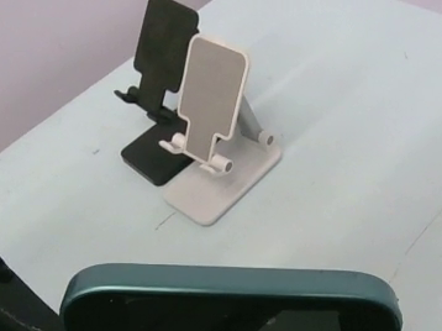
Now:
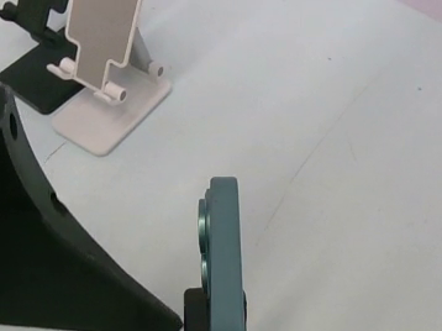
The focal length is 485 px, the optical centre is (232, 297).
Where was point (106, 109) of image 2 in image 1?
[213, 180]
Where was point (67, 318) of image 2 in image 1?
moved
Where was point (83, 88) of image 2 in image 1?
[193, 161]
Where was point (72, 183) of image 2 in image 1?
[176, 253]
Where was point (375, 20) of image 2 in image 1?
out of view
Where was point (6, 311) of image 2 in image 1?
moved
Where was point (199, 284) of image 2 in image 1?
out of view
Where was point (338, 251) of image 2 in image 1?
out of view
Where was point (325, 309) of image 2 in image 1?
out of view
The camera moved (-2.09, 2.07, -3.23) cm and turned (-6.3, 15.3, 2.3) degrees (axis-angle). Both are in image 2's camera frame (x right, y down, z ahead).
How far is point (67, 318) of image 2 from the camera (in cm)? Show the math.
Match in image 1: it moved, so can't triangulate
Depth ≈ 20.4 cm
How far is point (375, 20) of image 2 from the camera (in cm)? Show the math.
Match in image 1: out of view, so can't triangulate
Depth ≈ 52.1 cm
